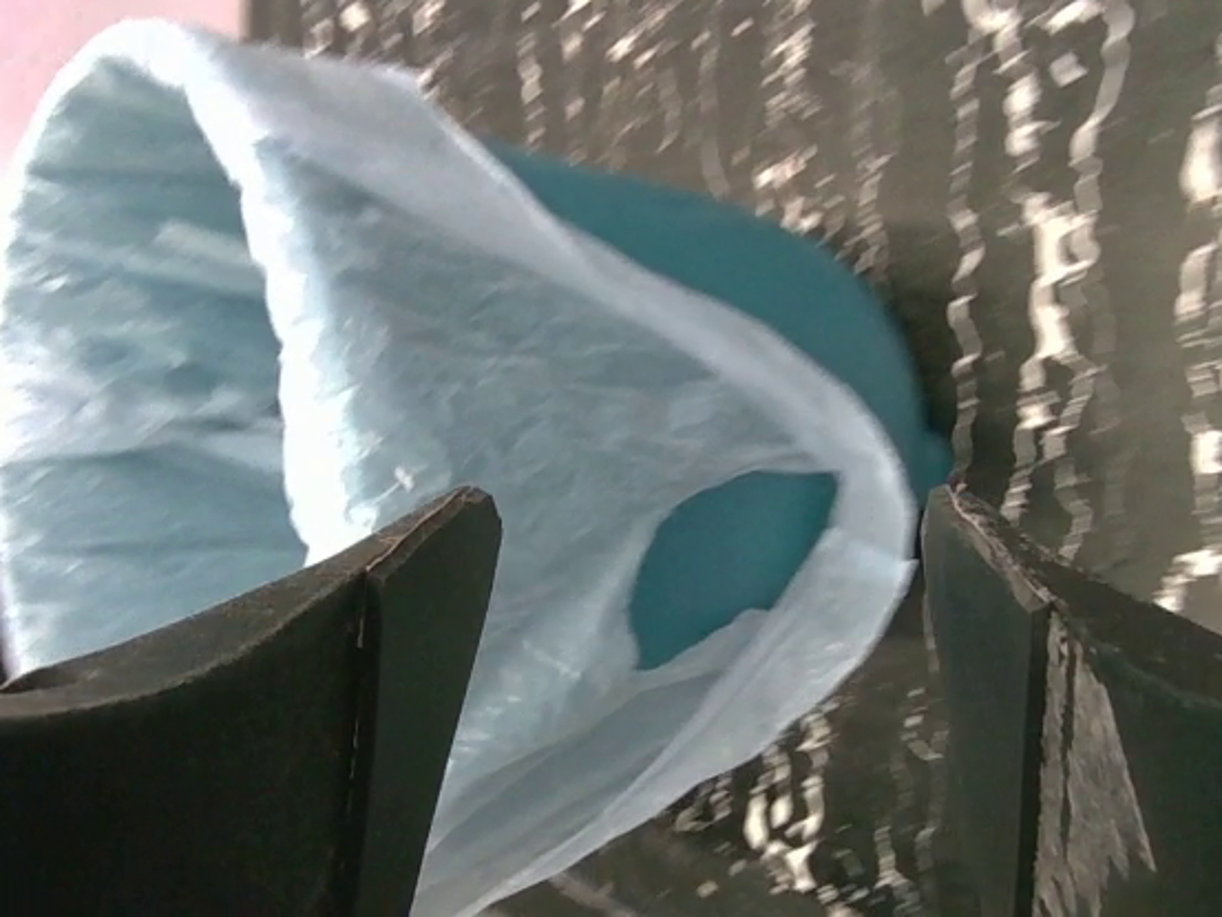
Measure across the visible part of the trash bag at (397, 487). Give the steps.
Actual size ≈ 29.0 cm
Opposite edges: (1, 325), (847, 672)
Size in pixels = √((847 − 1)² + (672 − 325)²) = 914 px
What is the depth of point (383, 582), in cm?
10.3
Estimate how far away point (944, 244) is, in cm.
39.9
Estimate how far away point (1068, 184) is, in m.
0.36
